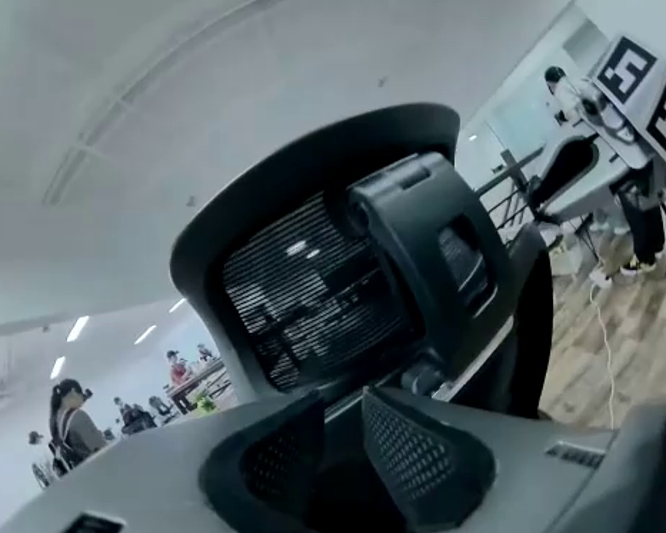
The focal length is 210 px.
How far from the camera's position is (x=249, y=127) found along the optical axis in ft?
8.20

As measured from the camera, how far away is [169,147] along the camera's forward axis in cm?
201.7

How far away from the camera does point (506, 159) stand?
9.471 feet

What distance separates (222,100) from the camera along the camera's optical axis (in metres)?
1.99

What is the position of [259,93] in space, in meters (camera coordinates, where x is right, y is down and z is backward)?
(-0.895, -2.070, -2.161)

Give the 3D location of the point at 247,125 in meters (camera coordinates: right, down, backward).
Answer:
(-1.105, -1.830, -2.452)

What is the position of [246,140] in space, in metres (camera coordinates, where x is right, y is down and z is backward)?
(-1.178, -1.712, -2.637)

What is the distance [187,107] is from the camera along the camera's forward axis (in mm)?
1809

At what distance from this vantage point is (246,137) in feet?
8.54

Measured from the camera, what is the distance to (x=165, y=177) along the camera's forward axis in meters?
2.25

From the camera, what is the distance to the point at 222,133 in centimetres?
233.8

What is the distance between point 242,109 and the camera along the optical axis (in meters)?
2.23
